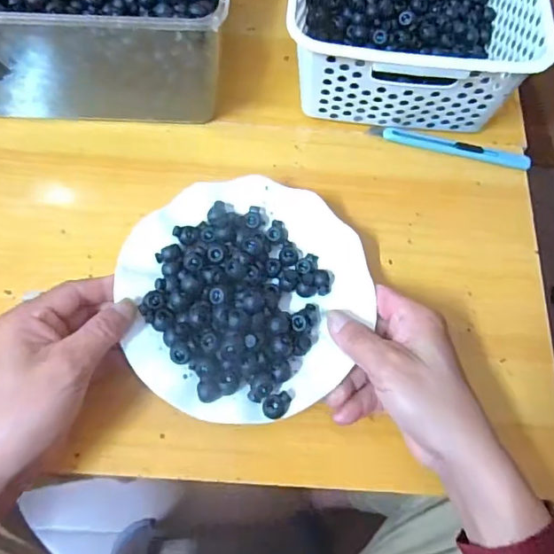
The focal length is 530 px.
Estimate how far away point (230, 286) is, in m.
0.371
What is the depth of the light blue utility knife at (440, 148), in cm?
48.4
